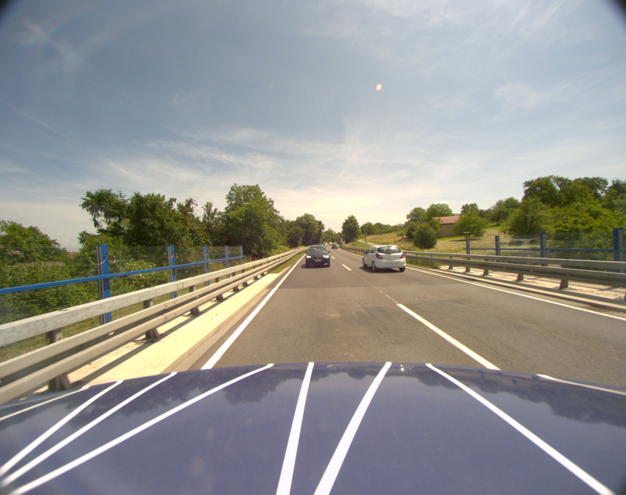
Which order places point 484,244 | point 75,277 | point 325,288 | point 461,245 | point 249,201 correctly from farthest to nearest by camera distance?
point 461,245
point 484,244
point 249,201
point 75,277
point 325,288

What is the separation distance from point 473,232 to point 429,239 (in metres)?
17.1

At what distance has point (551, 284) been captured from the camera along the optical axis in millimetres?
6476

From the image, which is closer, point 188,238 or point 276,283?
point 276,283

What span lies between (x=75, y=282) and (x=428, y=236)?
50552 mm

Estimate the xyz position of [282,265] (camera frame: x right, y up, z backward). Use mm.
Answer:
(-2339, -1402, -17297)

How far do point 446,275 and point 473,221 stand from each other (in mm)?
54013

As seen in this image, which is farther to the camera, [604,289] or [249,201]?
[249,201]

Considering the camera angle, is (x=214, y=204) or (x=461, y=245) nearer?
(x=214, y=204)

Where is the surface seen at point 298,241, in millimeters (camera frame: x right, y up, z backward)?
(-4905, 1852, -75944)

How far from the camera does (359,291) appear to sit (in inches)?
350

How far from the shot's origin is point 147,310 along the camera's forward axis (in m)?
3.57

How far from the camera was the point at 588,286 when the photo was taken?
18.2 feet

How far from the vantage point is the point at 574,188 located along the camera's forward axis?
60.7 meters

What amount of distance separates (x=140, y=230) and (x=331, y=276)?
19.8m

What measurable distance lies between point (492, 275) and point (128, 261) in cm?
2463

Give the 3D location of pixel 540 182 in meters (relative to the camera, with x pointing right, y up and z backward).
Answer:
(60.16, 17.12, -61.08)

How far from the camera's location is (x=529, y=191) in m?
64.7

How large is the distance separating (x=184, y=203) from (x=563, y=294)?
3147 centimetres

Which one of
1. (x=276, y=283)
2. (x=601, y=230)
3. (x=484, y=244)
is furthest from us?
(x=484, y=244)

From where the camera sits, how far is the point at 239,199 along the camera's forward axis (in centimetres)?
3714

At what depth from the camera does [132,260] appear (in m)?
18.0

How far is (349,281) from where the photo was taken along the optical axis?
1152 centimetres
